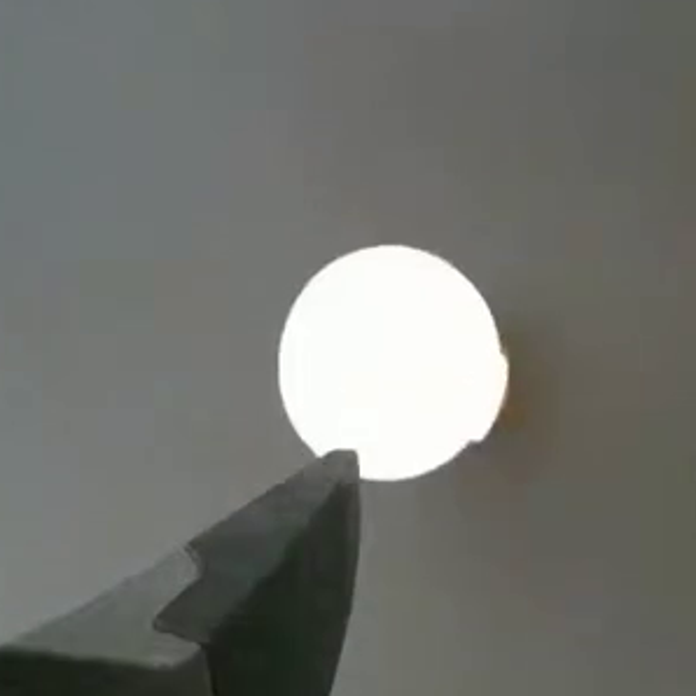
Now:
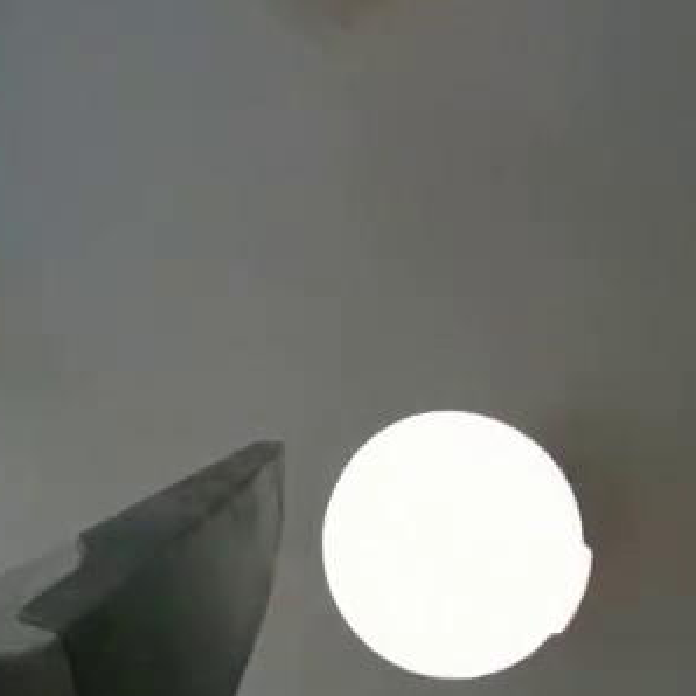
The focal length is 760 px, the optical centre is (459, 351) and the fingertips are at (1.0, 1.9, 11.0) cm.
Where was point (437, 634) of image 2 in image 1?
[374, 432]
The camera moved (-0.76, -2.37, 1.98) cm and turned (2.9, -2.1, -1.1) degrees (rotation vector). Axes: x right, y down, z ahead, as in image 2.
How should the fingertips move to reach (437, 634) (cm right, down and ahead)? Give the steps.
In image 1: (374, 432)
Lens distortion: small
Corrected for the turn = (374, 432) rotated by (-2.9, 2.1, 1.1) degrees = (400, 469)
Shift in y = 469 - 634 = -165 px
Pixels from centre = 469 - 351 = 118 px
Depth = (focal length · move down - pixels from centre · move ahead) / shift = (760 · (-2.37) - 118 · 1.98) / (-165) = (-1801.2 - 233.64) / (-165) = -2034.84 / (-165) = 12.3 cm
Right of the camera = (x - centre x) · depth / focal length = (437 - 459) · 12.3 / 760 = -0.4 cm
Down from the camera = (y - centre y) · depth / focal length = (634 - 351) · 12.3 / 760 = 4.6 cm
From the fingertips = (right, down, depth) - fingertips = (-0.4, 4.6, 12.3) - (1.0, 1.9, 11.0) = (-1.4, 2.7, 1.3) cm
Would closing now pinch that exact spot? no
